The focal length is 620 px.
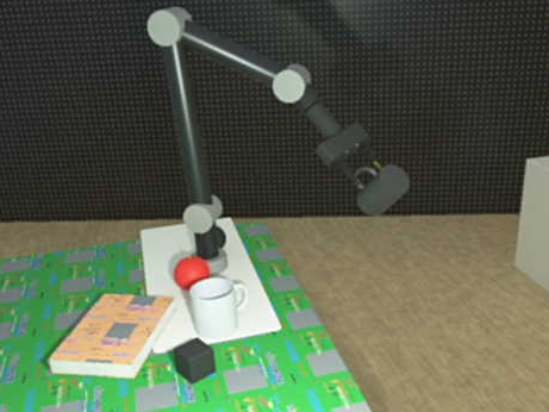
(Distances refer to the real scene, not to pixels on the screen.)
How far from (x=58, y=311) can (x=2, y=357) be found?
0.556 feet

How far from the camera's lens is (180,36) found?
125.1 cm

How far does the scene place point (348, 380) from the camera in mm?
1059

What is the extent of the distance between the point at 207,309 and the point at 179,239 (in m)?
0.492

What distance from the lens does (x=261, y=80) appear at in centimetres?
131.3

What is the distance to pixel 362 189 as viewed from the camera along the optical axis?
1309 millimetres

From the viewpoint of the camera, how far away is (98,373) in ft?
3.659

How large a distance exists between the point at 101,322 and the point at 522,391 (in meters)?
1.778

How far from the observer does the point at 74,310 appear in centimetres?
133.5

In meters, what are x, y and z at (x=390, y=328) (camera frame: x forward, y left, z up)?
(2.793, -0.528, -0.558)

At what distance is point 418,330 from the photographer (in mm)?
2762

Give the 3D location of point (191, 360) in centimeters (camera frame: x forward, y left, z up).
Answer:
(105.8, 14.3, -26.4)

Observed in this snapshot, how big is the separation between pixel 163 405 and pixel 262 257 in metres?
0.549

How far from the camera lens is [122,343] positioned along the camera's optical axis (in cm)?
115.5

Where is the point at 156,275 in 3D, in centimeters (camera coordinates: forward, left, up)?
(145.9, 27.7, -16.4)

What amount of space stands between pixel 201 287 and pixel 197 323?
0.075m

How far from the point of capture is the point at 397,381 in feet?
8.007

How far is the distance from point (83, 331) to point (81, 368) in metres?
0.098
